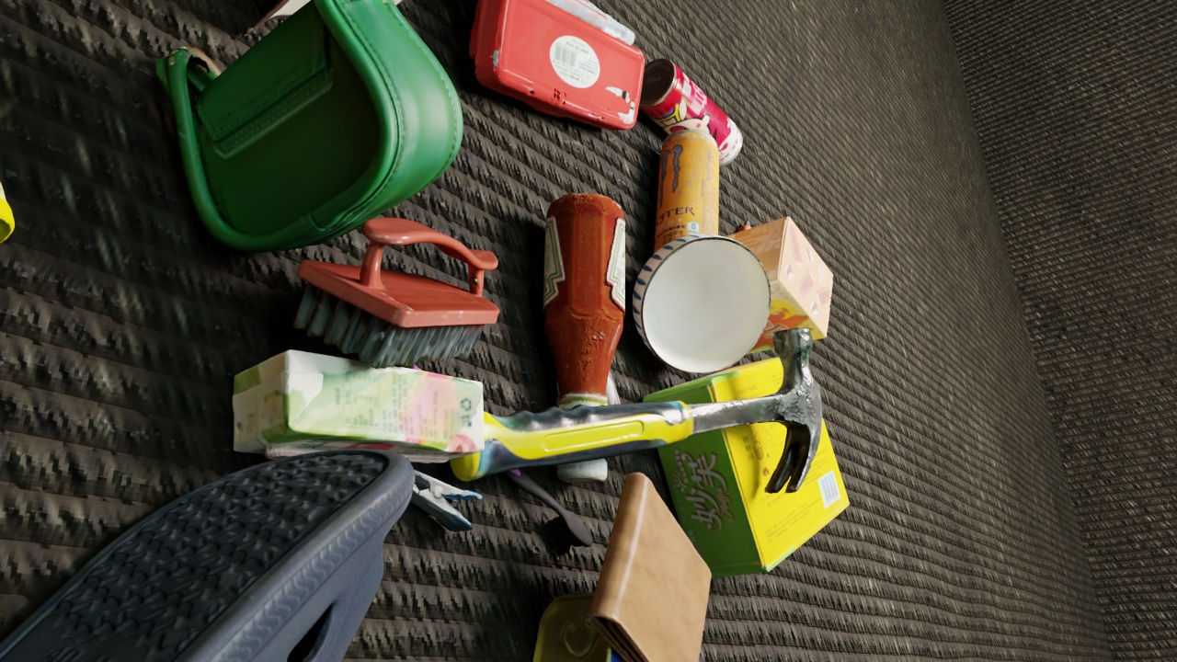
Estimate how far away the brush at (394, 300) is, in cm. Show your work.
Edges: (295, 313), (499, 313)
Physical size across the view ≈ 11.0 cm
Apparent size = 499 - 295 = 204 px
Focal length ≈ 840 px
Distance from the camera = focal length · physical size / apparent size = 840 · 11.0 / 204 = 45.3 cm
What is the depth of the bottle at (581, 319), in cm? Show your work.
Edges: (584, 193), (584, 482)
Physical size across the view ≈ 20.7 cm
Apparent size = 482 - 193 = 289 px
Distance from the camera = focal length · physical size / apparent size = 840 · 20.7 / 289 = 60.2 cm
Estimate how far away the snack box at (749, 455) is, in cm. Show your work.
Edges: (710, 374), (770, 571)
Physical size across the view ≈ 18.2 cm
Apparent size = √((770 - 710)² + (571 - 374)²) = 206 px
Distance from the camera = focal length · physical size / apparent size = 840 · 18.2 / 206 = 74.2 cm
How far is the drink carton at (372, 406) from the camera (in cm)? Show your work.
Edges: (231, 400), (483, 409)
Physical size across the view ≈ 13.0 cm
Apparent size = √((483 - 231)² + (409 - 400)²) = 252 px
Distance from the camera = focal length · physical size / apparent size = 840 · 13.0 / 252 = 43.3 cm
